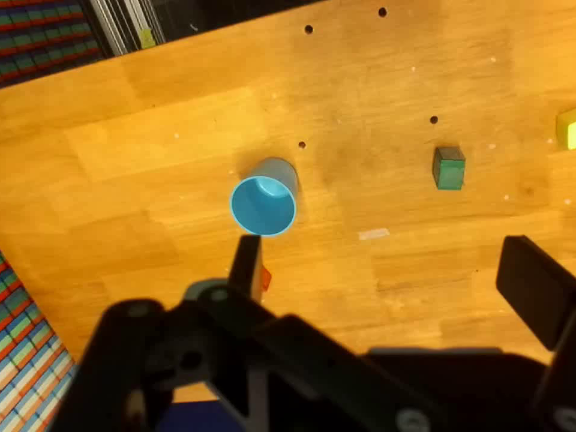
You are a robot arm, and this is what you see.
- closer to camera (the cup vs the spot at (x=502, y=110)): The spot at (x=502, y=110)
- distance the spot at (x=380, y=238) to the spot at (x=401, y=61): 24.3cm
